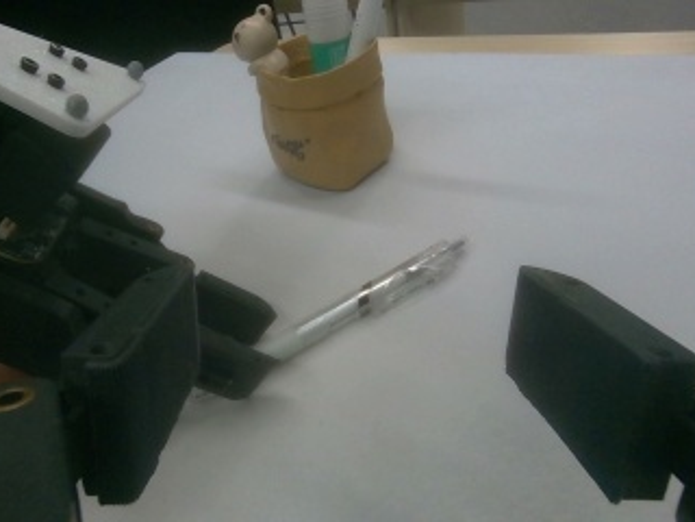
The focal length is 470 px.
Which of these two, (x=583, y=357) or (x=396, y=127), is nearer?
(x=583, y=357)

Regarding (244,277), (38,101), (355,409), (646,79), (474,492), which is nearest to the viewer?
(38,101)

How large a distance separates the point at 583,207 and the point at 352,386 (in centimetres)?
15.4

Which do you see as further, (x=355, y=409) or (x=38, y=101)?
(x=355, y=409)

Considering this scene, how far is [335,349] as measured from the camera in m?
0.212

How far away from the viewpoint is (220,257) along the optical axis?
0.907 feet

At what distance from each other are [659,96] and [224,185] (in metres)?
0.295

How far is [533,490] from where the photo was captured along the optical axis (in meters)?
0.157

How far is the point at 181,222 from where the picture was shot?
31.2 centimetres

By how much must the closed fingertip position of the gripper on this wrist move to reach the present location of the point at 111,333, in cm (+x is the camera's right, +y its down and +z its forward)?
(-3.5, 0.4, -4.5)

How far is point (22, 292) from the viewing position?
13.1 centimetres

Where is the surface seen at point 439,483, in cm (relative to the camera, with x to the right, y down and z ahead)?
(3.1, 7.6, 16.3)

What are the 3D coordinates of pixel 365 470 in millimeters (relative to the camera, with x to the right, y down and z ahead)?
(6, 75, 170)

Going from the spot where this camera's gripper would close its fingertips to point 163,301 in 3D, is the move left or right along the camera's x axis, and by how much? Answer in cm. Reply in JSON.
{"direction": "left", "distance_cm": 3.1}

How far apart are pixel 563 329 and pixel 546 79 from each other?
33.7cm

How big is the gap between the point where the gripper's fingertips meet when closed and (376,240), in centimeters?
15.2

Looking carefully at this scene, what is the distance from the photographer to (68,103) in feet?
0.420

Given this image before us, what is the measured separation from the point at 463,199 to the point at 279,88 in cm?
12.3

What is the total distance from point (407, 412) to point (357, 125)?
6.60 inches

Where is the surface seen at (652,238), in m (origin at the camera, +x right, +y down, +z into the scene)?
(0.140, -0.011, 0.229)

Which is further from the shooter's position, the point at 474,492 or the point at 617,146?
the point at 617,146

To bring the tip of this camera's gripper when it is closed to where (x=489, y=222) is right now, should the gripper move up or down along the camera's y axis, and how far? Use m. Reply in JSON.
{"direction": "up", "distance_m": 0.027}

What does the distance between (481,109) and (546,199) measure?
116mm

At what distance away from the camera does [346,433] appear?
7.16 inches

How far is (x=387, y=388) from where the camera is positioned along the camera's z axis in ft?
0.634

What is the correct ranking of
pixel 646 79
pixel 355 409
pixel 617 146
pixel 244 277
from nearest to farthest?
pixel 355 409 → pixel 244 277 → pixel 617 146 → pixel 646 79

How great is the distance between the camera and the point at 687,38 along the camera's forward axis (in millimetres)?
416
